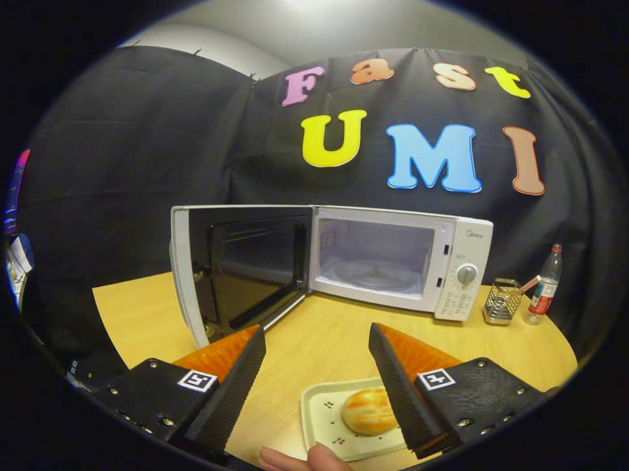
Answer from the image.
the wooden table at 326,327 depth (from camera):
35 cm.
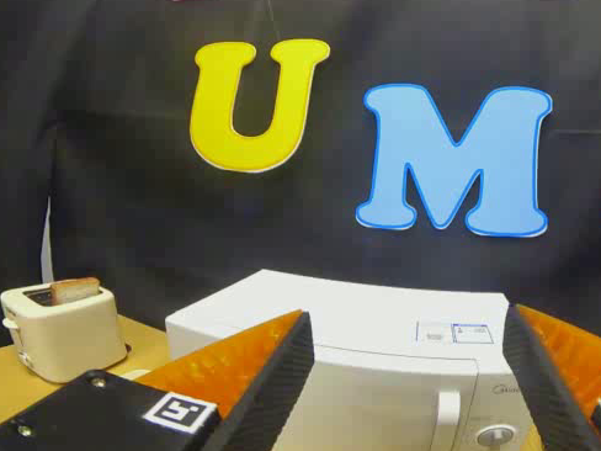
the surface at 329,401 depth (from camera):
38 cm.
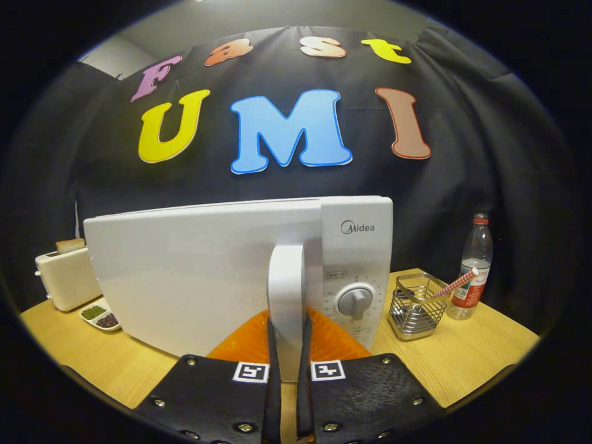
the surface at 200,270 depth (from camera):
14 cm.
